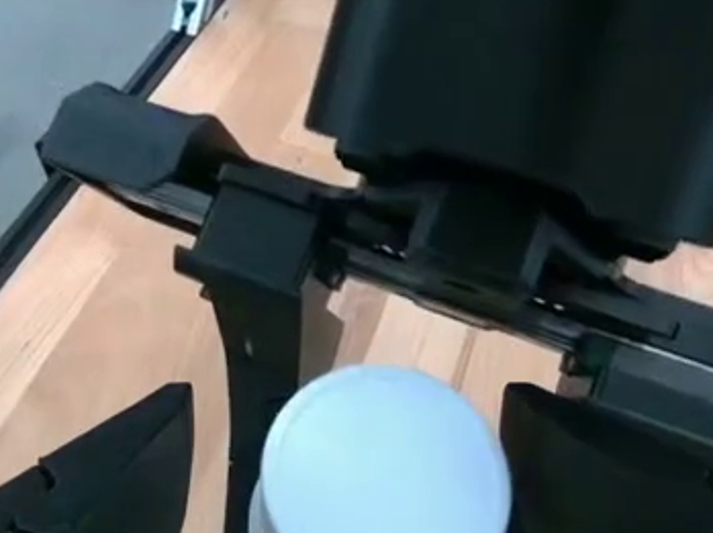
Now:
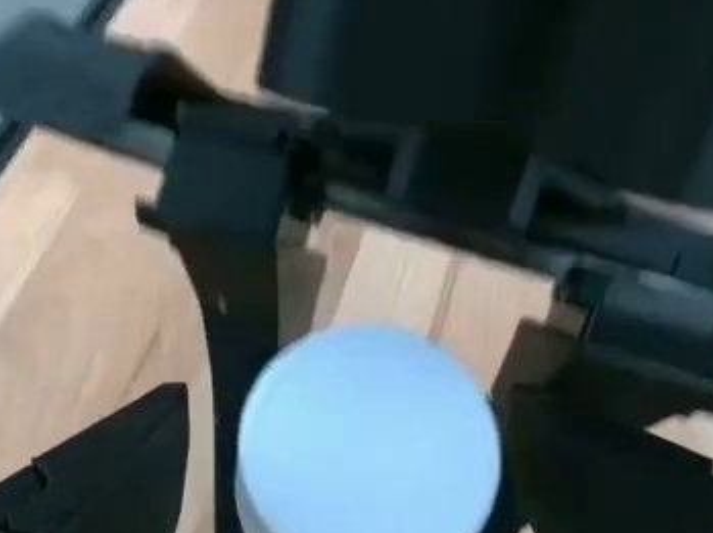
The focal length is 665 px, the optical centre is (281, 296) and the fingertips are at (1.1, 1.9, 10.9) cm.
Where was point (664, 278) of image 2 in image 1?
[666, 352]
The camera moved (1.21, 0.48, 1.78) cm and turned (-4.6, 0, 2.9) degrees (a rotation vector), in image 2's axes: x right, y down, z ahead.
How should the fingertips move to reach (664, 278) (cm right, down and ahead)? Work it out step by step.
Match in image 1: (666, 352)
Lens distortion: small
With the camera's turn undone = (666, 352) rotated by (4.6, 0, -2.9) degrees = (666, 279)
Parallax in x = 666 - 664 = 2 px, too small to triangulate
Estimated depth ≈ 11.3 cm
Right of the camera = (x - centre x) * depth / focal length = (664 - 281) * 11.3 / 665 = 6.5 cm
Down from the camera = (y - centre y) * depth / focal length = (278 - 296) * 11.3 / 665 = -0.3 cm
Offset = (right, down, depth) - fingertips = (6.5, -0.3, 11.3) - (1.1, 1.9, 10.9) = (5.4, -2.2, 0.4) cm
Between the fingers? no
